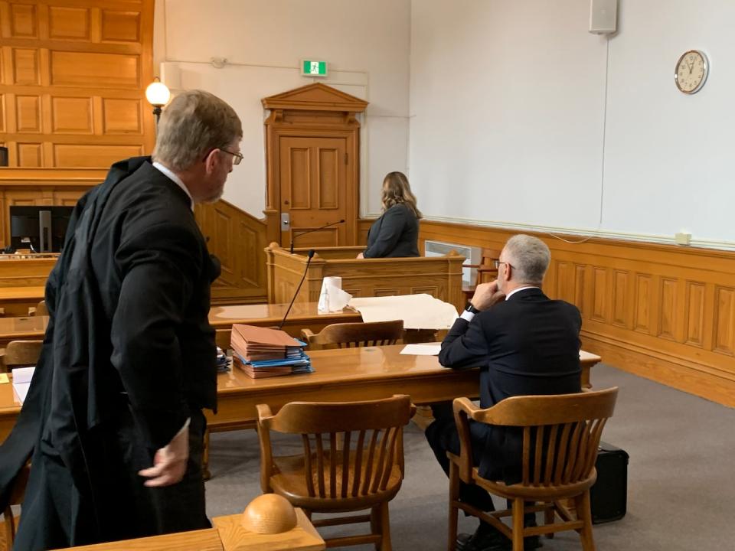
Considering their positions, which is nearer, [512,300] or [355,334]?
[512,300]

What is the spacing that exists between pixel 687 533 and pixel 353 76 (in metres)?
8.10

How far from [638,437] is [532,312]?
2.24 m

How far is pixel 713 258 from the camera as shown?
5.17 metres

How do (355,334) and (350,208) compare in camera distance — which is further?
(350,208)

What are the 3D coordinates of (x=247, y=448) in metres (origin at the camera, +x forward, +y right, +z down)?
(4.17, -0.69, 1.00)

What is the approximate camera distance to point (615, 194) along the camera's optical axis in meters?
6.20

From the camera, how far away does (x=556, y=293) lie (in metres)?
7.03

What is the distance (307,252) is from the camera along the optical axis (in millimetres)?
6359

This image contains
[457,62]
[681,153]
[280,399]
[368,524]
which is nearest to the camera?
[280,399]

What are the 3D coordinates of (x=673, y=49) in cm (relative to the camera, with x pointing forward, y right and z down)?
(554, 234, -173)

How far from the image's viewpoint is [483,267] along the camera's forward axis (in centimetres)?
778

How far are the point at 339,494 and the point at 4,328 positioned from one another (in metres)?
2.23

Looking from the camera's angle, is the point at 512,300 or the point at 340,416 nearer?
the point at 340,416

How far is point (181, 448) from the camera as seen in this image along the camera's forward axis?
64.6 inches

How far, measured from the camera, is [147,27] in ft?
29.8

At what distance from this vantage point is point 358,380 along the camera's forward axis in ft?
9.12

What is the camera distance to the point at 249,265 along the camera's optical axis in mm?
9383

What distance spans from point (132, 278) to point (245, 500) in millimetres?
2174

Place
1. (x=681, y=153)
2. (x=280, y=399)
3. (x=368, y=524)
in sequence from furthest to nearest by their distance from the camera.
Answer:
(x=681, y=153) → (x=368, y=524) → (x=280, y=399)

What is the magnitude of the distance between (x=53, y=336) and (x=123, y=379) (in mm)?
338

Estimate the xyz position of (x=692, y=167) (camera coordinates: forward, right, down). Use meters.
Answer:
(5.41, 2.43, -0.81)

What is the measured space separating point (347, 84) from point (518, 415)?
8318 mm
